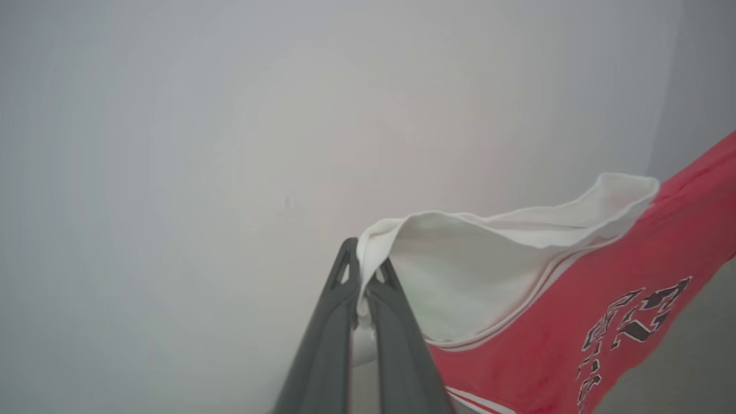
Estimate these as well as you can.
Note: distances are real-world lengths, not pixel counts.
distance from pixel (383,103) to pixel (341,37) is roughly 9 centimetres
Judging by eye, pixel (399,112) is 34 centimetres from the camera.
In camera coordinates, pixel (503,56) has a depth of 33 centimetres.
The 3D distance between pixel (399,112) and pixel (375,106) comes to 3 centimetres.
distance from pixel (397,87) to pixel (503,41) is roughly 14 centimetres
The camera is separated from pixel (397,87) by 33 centimetres.
